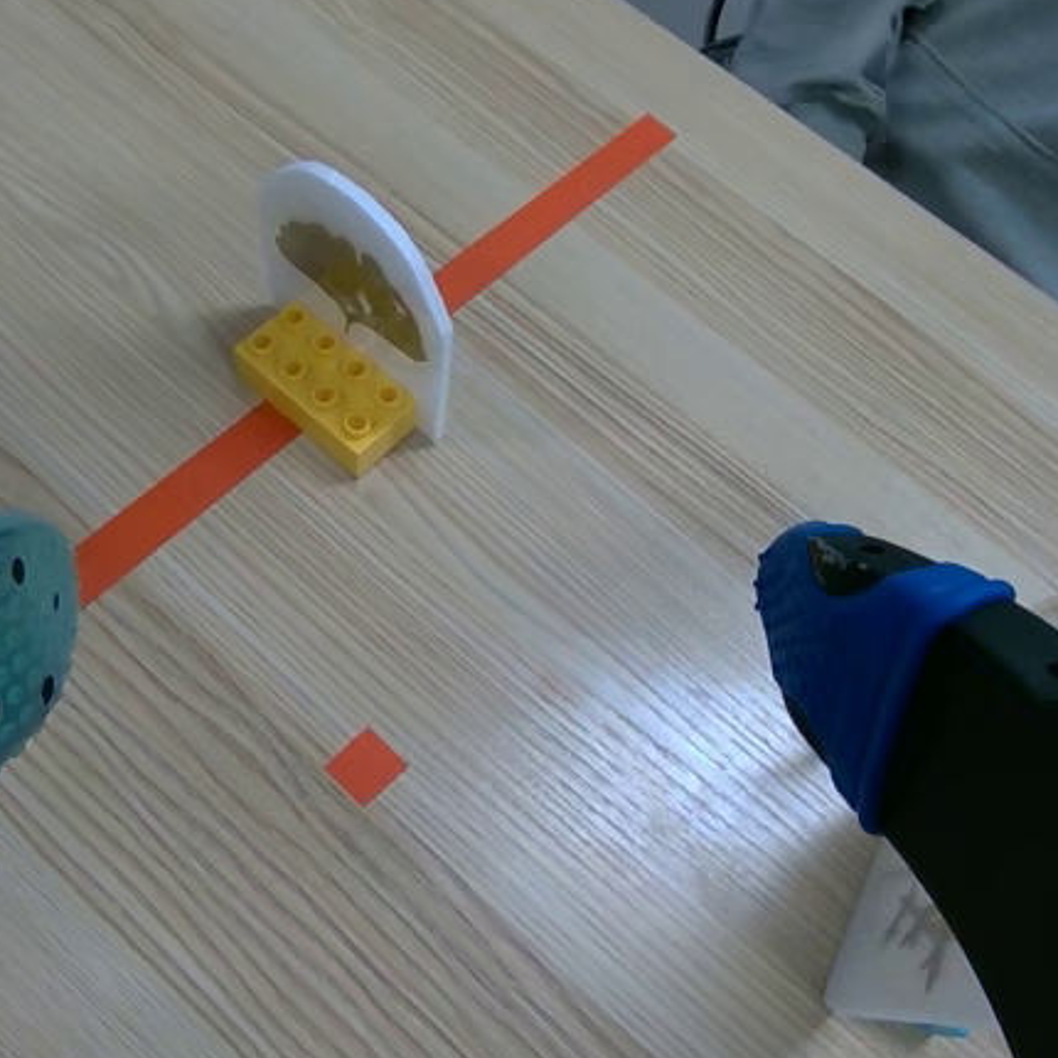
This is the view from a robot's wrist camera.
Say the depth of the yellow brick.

The distance between the lens and the yellow brick is 36.0 centimeters.

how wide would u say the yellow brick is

The width across the yellow brick works out to 3.5 centimeters.

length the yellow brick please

The physical length of the yellow brick comes to roughly 6.6 centimeters.

